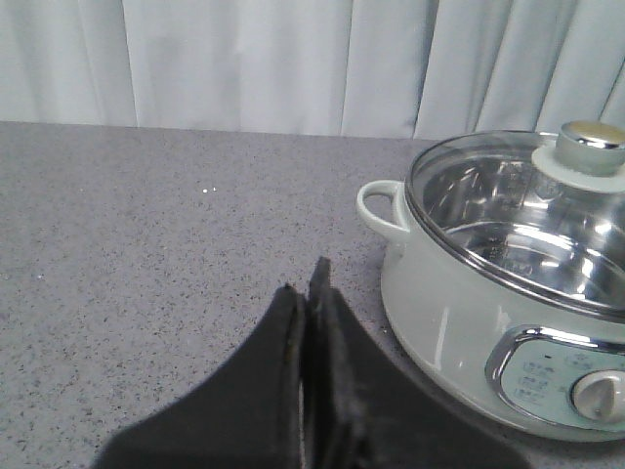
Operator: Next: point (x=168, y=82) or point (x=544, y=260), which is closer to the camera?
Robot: point (x=544, y=260)
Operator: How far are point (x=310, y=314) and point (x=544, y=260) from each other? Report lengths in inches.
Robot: 15.4 in
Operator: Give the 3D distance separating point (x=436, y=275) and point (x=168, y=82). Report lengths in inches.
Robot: 21.3 in
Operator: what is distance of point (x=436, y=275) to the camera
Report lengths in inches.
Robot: 12.7 in
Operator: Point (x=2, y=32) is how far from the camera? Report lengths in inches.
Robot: 26.0 in
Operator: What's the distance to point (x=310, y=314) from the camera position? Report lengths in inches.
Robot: 4.6 in
